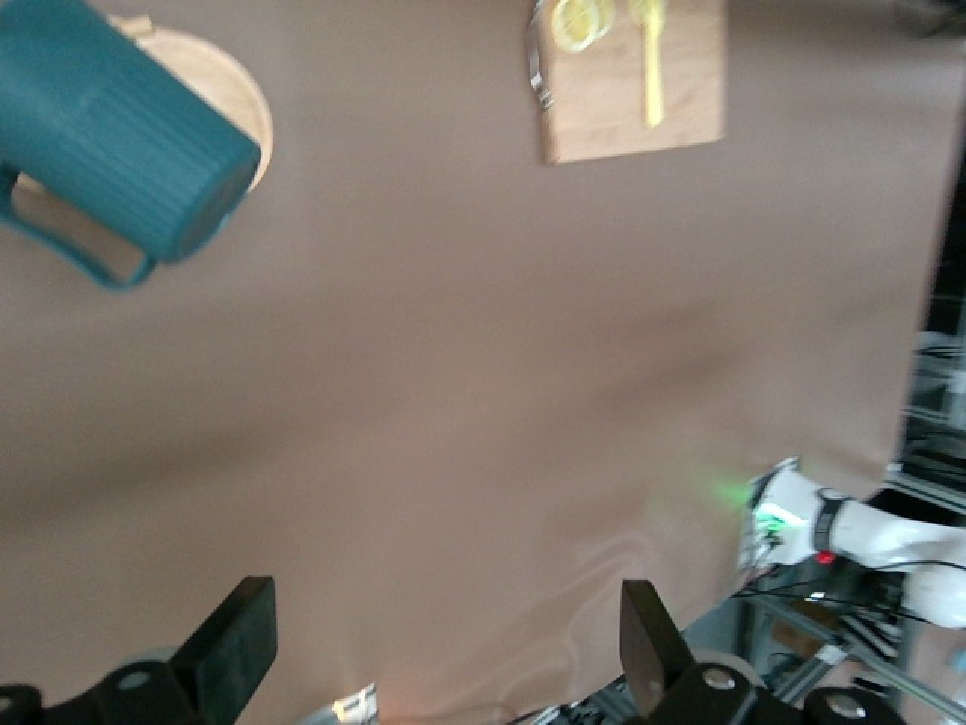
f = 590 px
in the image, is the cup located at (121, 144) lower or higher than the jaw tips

higher

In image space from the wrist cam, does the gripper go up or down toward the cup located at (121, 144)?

up

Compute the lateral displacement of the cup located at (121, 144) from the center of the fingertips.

left 20.8 cm

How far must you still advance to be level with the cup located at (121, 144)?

19.7 cm

